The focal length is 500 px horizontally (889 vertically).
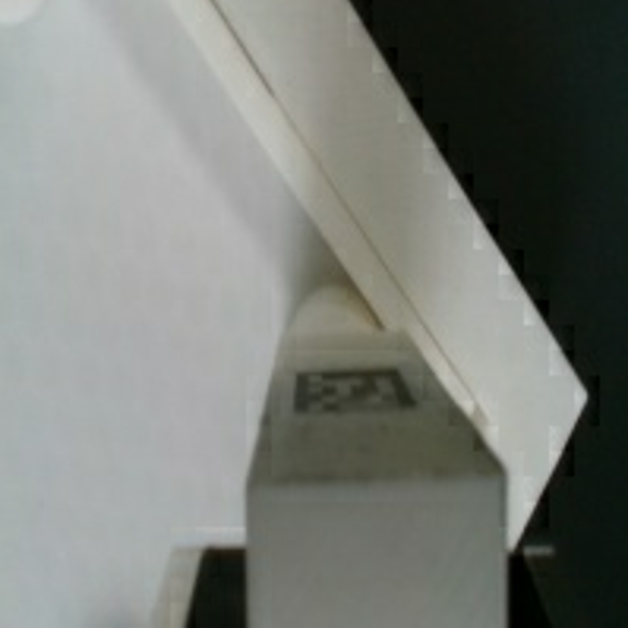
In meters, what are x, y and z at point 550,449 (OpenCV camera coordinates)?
(0.064, 0.021, 0.133)

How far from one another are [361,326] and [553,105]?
0.070 m

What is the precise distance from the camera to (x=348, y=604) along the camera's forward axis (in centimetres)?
6.0

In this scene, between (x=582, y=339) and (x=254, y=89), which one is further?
(x=582, y=339)

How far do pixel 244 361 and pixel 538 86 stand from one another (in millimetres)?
99

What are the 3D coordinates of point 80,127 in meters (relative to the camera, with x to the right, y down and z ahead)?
(-0.064, -0.029, 0.139)

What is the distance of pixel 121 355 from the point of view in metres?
0.148

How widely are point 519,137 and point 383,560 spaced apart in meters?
0.113

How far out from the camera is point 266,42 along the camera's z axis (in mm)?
115

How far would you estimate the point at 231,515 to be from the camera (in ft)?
0.514

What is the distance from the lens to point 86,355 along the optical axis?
14.8 centimetres

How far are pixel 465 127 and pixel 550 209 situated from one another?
1.23 inches

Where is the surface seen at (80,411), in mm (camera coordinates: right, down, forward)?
(-69, 16, 150)

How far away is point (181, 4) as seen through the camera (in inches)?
4.48

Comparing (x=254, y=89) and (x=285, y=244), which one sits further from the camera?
(x=285, y=244)

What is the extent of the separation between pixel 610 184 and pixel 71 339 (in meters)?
0.164

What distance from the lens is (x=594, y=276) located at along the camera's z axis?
0.156m

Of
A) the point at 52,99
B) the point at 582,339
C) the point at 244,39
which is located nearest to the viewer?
the point at 244,39

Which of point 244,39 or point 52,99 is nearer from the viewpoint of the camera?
point 244,39

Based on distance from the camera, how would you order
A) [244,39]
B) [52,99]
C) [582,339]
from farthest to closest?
[582,339] → [52,99] → [244,39]

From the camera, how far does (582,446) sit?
16.3 centimetres

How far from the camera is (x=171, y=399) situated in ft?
0.495

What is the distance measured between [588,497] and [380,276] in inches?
3.74
